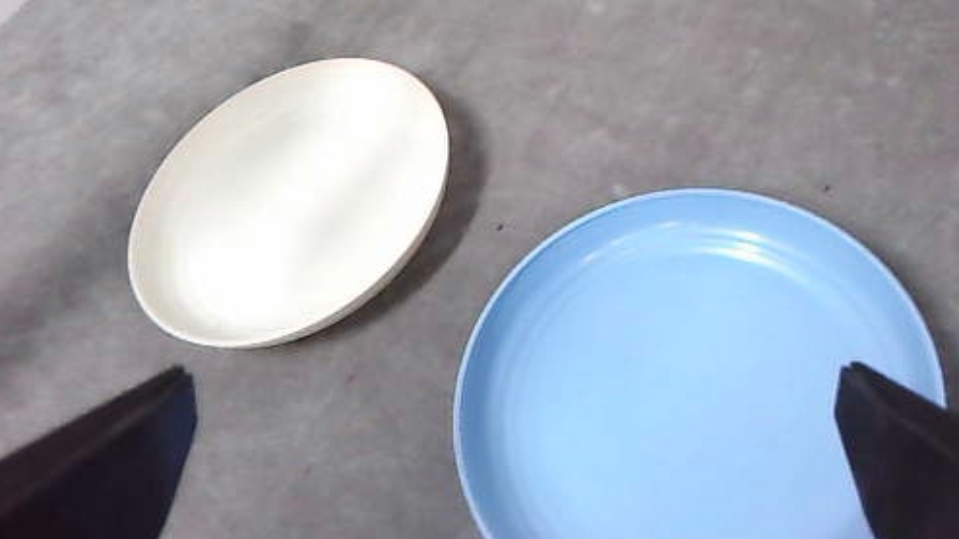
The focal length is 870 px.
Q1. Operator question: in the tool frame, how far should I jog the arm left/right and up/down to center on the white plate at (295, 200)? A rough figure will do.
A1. left by 0.13 metres / down by 0.13 metres

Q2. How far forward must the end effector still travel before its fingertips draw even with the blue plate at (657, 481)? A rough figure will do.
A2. 0.19 metres

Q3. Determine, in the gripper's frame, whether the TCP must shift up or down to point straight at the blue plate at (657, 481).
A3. down

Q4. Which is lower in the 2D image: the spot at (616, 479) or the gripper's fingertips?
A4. the spot at (616, 479)

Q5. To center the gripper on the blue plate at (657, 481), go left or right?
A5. right

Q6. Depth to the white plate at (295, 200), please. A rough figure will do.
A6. 0.52 metres

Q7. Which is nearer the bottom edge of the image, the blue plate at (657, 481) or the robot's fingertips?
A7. the blue plate at (657, 481)

